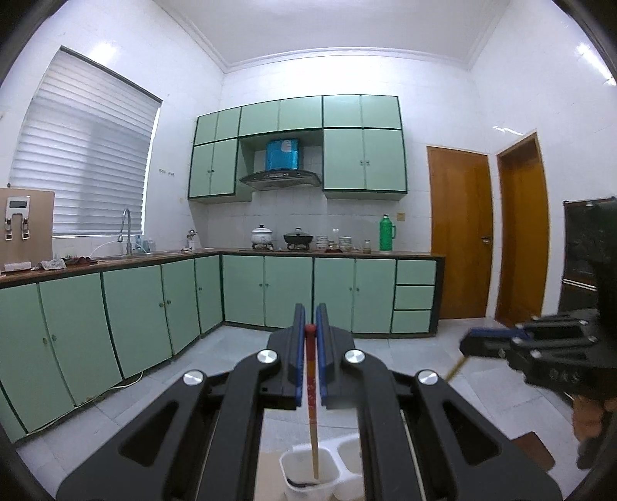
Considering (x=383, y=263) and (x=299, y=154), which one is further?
(x=299, y=154)

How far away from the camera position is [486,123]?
204.8 cm

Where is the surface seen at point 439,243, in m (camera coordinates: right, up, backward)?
(1.414, 0.101, -2.332)

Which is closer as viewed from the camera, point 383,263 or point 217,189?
point 383,263

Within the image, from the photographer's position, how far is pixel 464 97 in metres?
2.099

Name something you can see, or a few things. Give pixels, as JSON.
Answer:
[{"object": "white cup", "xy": [305, 472]}, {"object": "worktop", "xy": [270, 478]}, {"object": "red-topped chopstick", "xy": [311, 389]}]

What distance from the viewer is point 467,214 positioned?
2240 mm

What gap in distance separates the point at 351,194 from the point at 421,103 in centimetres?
158.1

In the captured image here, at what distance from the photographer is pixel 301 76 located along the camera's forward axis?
245.9 centimetres

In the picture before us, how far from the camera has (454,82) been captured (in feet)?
6.891

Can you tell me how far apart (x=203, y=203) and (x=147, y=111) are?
136.5 centimetres

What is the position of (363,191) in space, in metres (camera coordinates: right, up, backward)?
(0.478, 0.553, -2.058)

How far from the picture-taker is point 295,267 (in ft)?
6.865

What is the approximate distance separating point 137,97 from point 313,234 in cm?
234.2

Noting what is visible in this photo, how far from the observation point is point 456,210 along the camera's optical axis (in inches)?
89.11

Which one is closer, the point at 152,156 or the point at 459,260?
the point at 152,156

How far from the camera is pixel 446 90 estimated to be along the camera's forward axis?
214.0 centimetres

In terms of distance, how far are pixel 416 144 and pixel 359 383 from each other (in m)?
2.823
